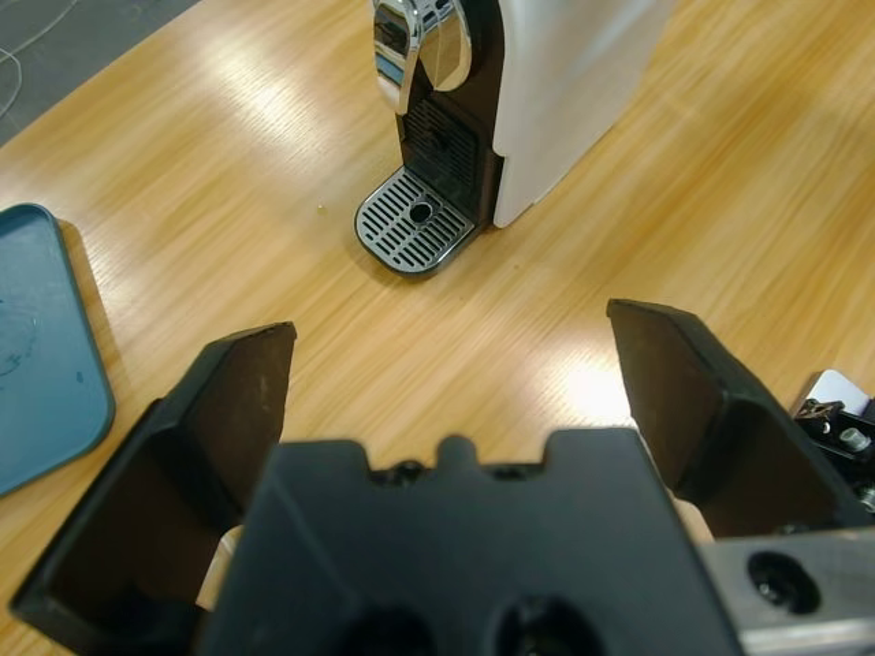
Work out how far the drip tray is from the camera's viewpoint.
=> 33.0 cm
Can I get the width of the drip tray?
=> 8.3 cm
